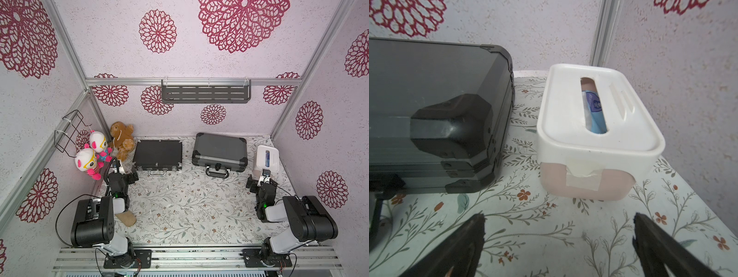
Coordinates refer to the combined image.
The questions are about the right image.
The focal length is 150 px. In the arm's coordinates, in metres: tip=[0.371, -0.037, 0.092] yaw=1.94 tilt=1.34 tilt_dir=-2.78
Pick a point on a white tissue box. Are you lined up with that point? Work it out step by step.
White tissue box: pixel (598, 119)
Where the gripper would land, going straight down: (555, 263)
Gap right in the image: about 0.045 m
Gap up in the image: about 0.114 m
Image right, in the arm's axes = (cos(yaw), sin(yaw)) = (cos(1.94), sin(1.94)) = (-0.361, 0.933)
Image up, in the arm's axes = (-sin(yaw), cos(yaw)) = (-0.933, -0.361)
Move = gap right * image right + gap up * image up = 0.045 * (-0.361, 0.933) + 0.114 * (-0.933, -0.361) = (-0.123, 0.001) m
New position = tip + move = (0.371, -0.037) + (-0.123, 0.001) = (0.248, -0.036) m
Length of the move = sqrt((-0.123)^2 + 0.001^2) = 0.123 m
Lined up (within 0.02 m)? 0.123 >= 0.02, so no
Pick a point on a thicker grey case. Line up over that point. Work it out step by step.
Thicker grey case: pixel (412, 95)
Where the gripper would land, going straight down: (555, 263)
Gap right in the image: about -0.150 m
Gap up in the image: about 0.098 m
Image right, in the arm's axes = (cos(yaw), sin(yaw)) = (cos(1.94), sin(1.94)) = (-0.361, 0.933)
Image up, in the arm's axes = (-sin(yaw), cos(yaw)) = (-0.933, -0.361)
Move = gap right * image right + gap up * image up = -0.150 * (-0.361, 0.933) + 0.098 * (-0.933, -0.361) = (-0.037, -0.175) m
New position = tip + move = (0.371, -0.037) + (-0.037, -0.175) = (0.334, -0.212) m
Length of the move = sqrt((-0.037)^2 + (-0.175)^2) = 0.179 m
Lined up before moving (within 0.02 m)? 0.179 >= 0.02, so no
